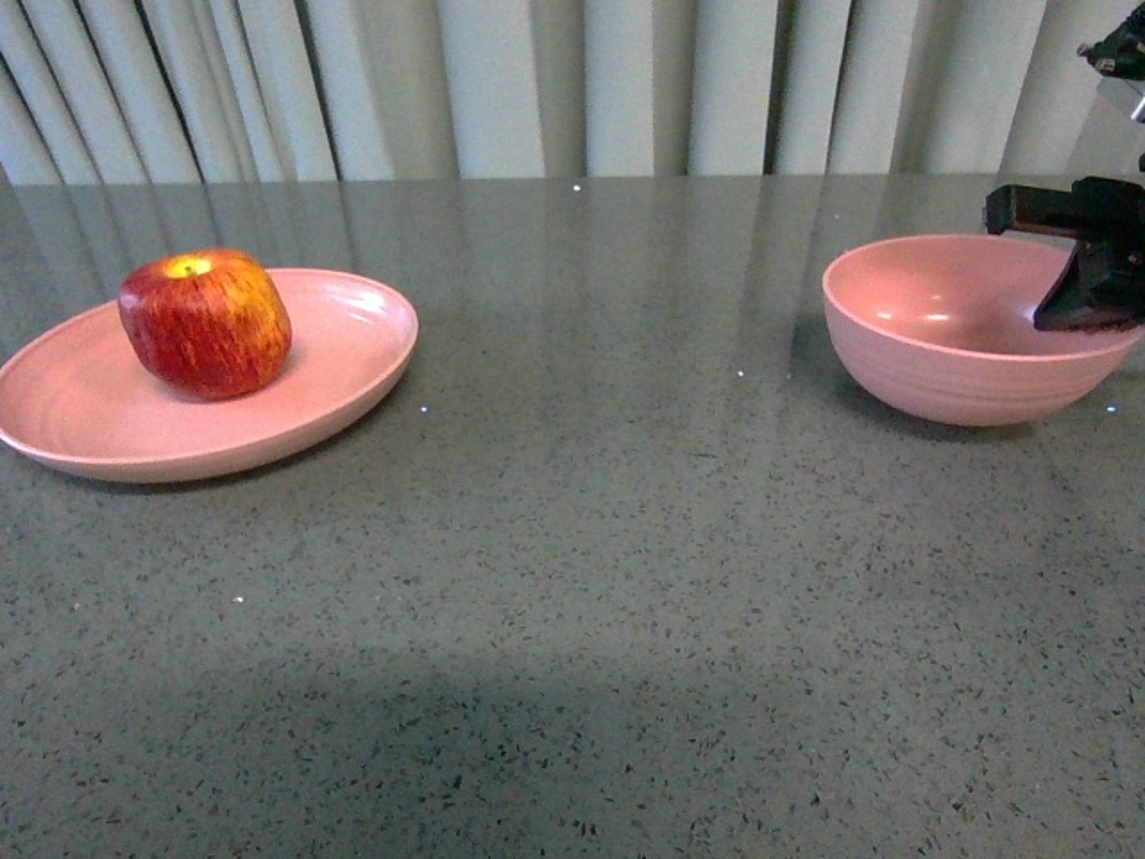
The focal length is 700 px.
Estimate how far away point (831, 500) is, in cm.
29.4
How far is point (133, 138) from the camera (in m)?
0.686
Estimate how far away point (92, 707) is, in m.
0.216
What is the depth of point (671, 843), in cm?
18.2
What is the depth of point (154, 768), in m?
0.200
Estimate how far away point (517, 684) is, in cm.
22.2
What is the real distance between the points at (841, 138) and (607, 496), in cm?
55.7
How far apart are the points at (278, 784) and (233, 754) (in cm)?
1.9
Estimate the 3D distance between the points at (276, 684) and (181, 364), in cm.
16.9
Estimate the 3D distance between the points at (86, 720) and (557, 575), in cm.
15.3
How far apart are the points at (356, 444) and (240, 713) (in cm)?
13.7
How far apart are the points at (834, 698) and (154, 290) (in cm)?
31.7
